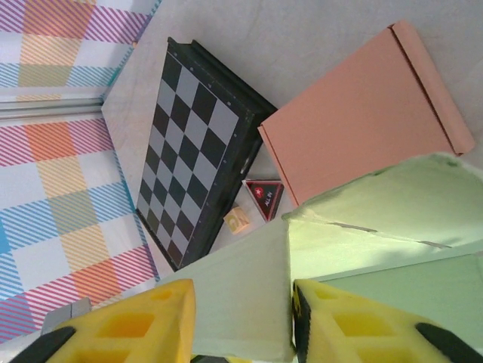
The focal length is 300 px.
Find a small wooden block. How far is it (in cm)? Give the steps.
Pixel: (237, 221)
Opposite edges: (230, 211), (242, 229)
Span in the image = √((242 − 230)² + (229 − 211)²) = 22 px
Actual span ≈ 3.1 cm
Distance = focal length × actual span / span in the image = 300 × 3.1 / 22 = 42.3 cm
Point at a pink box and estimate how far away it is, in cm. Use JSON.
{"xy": [381, 110], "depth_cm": 22.1}
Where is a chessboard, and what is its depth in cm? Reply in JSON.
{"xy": [205, 140], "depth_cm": 38.6}
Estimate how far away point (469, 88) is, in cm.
21.3
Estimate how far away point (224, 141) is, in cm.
36.0
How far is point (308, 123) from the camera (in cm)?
26.9
